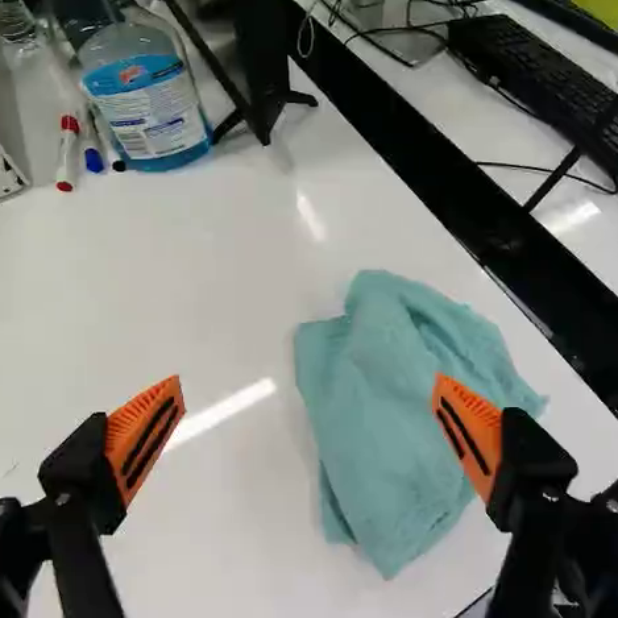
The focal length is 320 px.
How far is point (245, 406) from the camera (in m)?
0.277
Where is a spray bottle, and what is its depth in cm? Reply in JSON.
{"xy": [145, 98], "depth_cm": 30.7}
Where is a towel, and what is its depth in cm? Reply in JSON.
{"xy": [401, 422], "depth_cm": 22.9}
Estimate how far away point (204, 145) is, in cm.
38.2
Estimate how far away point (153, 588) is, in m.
0.227
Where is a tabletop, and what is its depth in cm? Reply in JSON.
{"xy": [177, 274], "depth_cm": 32.9}
